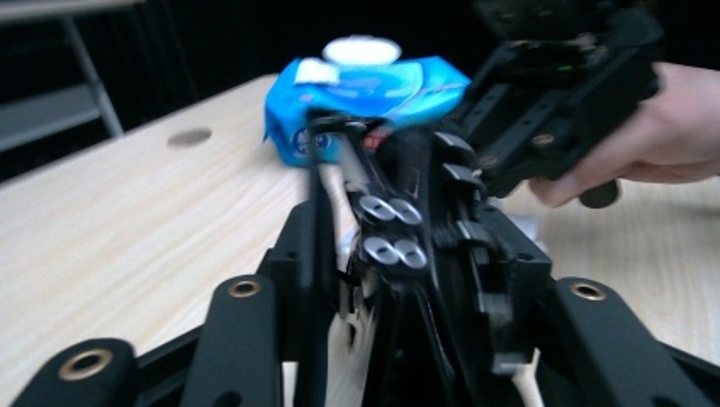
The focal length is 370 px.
### What's the z-distance of the spot at <218, 72> from the camera?
about 133.3 centimetres

### What's the z-distance of the spot at <106, 248> from the camera?
about 26.8 centimetres

### What's the z-distance of the spot at <444, 260> from the camera?
about 7.4 centimetres

### What's the z-distance of the spot at <471, 119> from the camera?
about 18.9 centimetres

### What's the z-distance of the spot at <432, 144> from the camera?
about 9.1 centimetres

### What's the z-distance of the spot at <676, 153> from the camera?
about 17.3 centimetres

